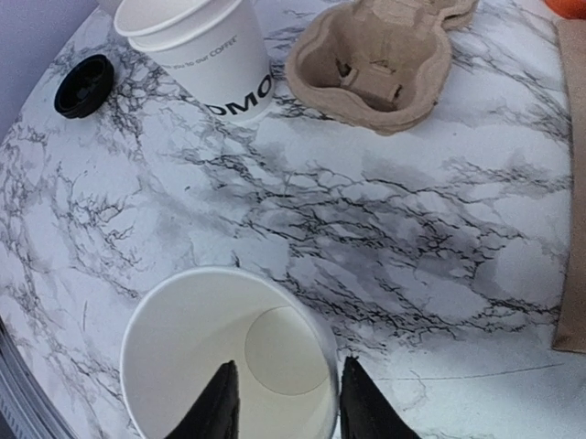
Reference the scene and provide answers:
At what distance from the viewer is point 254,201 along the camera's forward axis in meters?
0.235

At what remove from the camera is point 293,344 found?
0.640ft

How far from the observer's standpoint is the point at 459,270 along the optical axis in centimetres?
18.7

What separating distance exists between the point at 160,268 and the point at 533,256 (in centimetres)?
28.3

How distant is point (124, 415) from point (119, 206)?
0.192 metres

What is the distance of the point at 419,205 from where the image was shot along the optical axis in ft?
0.673

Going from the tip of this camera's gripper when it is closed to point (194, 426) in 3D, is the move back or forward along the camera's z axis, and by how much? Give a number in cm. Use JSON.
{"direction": "back", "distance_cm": 3.4}

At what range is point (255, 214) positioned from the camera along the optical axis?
23.2 centimetres

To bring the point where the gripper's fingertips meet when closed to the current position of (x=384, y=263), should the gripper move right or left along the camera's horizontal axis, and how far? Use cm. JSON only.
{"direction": "right", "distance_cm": 6.4}

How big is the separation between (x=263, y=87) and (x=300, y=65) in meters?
0.042

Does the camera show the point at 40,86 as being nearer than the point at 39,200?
No

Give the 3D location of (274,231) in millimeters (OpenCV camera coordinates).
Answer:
(-8, 11, 225)

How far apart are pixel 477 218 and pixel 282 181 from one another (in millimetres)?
144

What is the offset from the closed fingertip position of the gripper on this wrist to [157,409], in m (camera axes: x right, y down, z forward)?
(-0.057, 0.033, 0.020)

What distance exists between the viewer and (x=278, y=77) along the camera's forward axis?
26.3 cm

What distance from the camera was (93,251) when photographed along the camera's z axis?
263mm

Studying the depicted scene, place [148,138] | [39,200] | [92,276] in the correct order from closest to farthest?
[92,276] < [148,138] < [39,200]

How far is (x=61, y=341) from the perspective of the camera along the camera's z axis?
0.247m

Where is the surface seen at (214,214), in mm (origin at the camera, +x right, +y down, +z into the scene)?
(-55, -2, 240)

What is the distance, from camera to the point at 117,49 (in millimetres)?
351

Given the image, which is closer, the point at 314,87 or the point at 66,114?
the point at 314,87

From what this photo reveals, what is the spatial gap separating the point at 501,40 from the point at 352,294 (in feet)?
0.901

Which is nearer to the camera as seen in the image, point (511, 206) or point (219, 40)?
point (219, 40)

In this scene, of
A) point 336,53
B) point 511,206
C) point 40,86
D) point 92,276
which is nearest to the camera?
point 511,206

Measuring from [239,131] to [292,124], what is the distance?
4.5 cm

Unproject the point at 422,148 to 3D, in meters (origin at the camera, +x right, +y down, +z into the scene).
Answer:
(0.101, -0.050, 0.215)

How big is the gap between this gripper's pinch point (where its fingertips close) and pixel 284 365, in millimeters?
110
